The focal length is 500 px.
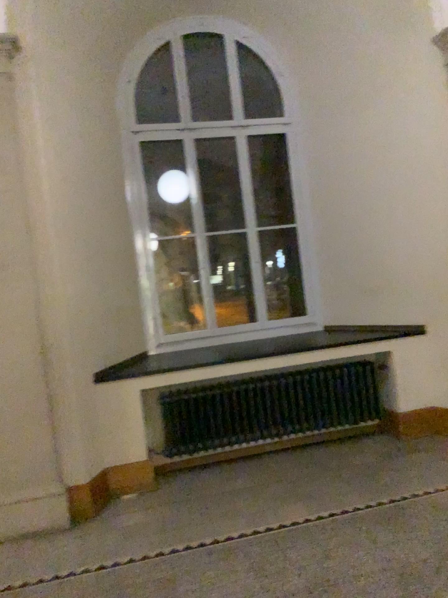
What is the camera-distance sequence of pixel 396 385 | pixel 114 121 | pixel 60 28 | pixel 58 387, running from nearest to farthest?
pixel 58 387
pixel 60 28
pixel 396 385
pixel 114 121

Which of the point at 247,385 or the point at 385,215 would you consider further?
the point at 385,215

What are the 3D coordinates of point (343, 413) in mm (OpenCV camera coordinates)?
(1034, 1041, 4305)

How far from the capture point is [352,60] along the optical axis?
15.1ft

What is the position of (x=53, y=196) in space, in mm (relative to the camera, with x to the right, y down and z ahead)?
(-1196, -679, 3533)

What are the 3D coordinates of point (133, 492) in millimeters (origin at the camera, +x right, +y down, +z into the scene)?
(-674, 1501, 3748)

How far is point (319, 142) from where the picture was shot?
4977mm

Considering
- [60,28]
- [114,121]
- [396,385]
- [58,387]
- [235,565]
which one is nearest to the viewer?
[235,565]

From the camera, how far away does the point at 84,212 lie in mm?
3953

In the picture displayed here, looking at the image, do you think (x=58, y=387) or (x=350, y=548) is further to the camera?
(x=58, y=387)

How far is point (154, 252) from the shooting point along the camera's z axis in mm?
4957

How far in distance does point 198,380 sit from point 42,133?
214 centimetres

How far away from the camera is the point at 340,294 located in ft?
16.4

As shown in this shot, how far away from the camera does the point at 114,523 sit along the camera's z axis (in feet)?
10.8

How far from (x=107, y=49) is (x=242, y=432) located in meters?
3.64

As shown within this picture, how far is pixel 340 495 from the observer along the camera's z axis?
3.29m

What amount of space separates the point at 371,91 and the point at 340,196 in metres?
0.97

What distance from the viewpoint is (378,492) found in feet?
10.7

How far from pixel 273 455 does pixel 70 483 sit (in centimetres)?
166

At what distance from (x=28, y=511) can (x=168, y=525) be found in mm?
936

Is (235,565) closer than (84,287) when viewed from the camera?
Yes

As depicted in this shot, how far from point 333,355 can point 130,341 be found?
183 cm

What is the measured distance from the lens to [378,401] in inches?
171
